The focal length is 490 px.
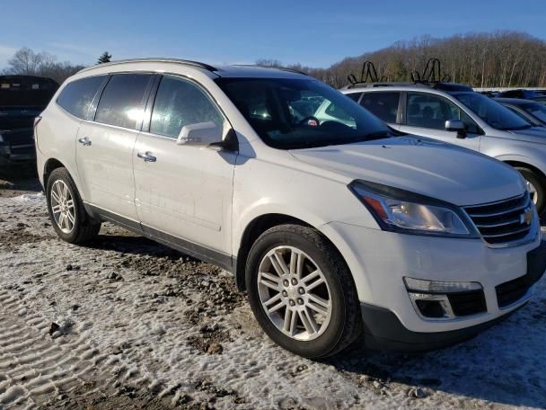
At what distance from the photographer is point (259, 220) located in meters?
3.09

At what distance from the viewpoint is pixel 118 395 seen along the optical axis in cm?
258

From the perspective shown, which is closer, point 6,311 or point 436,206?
point 436,206

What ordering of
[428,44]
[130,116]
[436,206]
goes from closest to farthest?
[436,206] → [130,116] → [428,44]

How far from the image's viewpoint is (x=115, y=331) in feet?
10.7

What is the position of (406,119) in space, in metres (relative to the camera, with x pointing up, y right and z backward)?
(1.24, 1.92, -7.02)

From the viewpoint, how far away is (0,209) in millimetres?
6603

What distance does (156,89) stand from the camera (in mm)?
3975

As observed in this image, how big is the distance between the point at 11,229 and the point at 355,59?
6680 cm

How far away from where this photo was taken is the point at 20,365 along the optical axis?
2.84 m

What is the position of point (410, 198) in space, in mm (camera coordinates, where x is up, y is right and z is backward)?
(35, 722, -2548)

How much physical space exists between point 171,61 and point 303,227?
2102 millimetres

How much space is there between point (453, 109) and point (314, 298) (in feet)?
15.9

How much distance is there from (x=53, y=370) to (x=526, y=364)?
275 centimetres

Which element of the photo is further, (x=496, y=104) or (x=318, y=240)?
(x=496, y=104)

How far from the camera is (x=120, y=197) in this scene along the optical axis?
4166mm

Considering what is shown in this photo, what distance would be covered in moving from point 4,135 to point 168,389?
6871 mm

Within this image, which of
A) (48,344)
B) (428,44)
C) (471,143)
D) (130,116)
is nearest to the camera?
(48,344)

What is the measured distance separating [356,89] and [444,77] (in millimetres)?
4081

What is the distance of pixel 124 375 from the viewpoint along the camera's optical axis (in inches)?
109

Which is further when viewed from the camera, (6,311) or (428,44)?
(428,44)

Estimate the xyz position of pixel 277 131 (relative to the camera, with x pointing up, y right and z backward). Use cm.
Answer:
(51, 3, -337)

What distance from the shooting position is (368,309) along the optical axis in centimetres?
257
